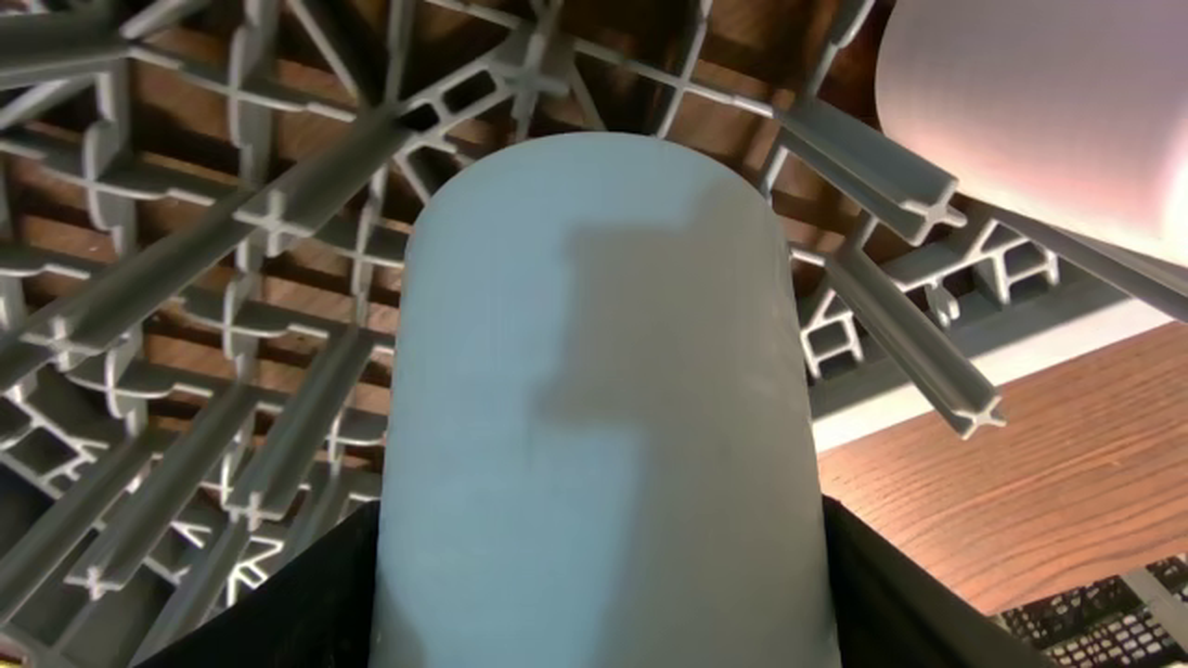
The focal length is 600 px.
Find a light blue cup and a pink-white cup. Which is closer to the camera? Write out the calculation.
Light blue cup: at (594, 409), depth ~ 7.0 cm
Pink-white cup: at (1058, 112), depth ~ 11.3 cm
Depths: 7.0 < 11.3
Closer to the camera: light blue cup
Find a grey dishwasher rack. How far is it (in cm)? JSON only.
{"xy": [199, 242], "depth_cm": 15.1}
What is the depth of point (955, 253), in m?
0.20
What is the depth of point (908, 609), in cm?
6.3
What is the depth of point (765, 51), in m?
0.18
